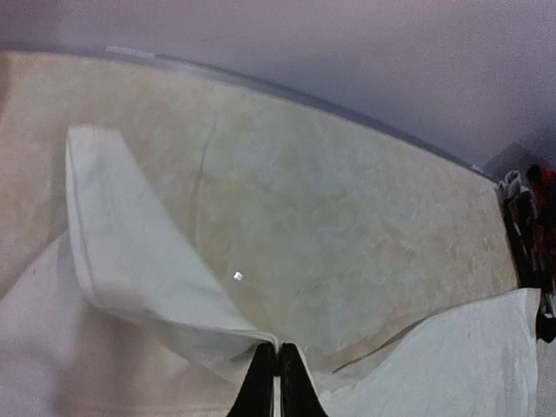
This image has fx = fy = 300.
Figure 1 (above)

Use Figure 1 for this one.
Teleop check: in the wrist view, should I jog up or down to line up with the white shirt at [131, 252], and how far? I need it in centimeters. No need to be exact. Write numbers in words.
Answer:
One centimetre up.
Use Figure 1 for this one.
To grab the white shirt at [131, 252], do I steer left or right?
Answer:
Left.
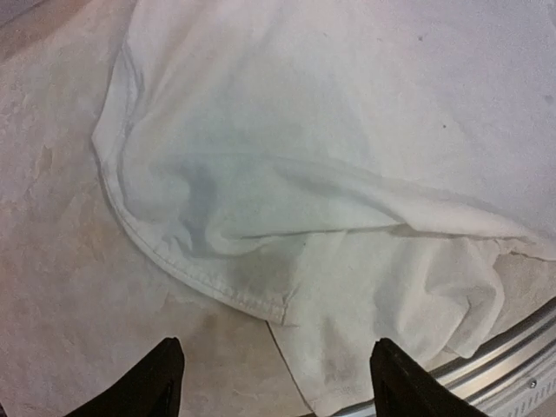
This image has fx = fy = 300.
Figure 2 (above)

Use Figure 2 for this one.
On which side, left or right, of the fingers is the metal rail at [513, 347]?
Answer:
Right.
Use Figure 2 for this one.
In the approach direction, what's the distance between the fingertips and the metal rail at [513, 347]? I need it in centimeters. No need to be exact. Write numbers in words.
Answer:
Five centimetres.
